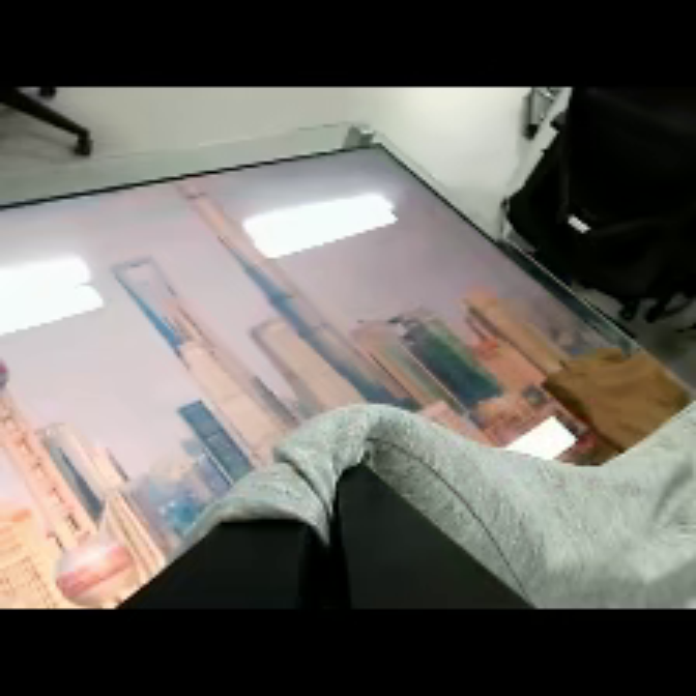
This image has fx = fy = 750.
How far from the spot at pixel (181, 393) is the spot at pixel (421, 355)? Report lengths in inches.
~14.0 in.
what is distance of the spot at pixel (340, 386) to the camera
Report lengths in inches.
~38.2 in.
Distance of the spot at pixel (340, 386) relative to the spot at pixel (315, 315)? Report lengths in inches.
~5.2 in.
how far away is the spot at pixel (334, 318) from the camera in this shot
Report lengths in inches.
~41.8 in.
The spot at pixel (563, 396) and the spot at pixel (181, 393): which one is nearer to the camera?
The spot at pixel (181, 393).
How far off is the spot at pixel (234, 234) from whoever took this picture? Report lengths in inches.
~44.3 in.
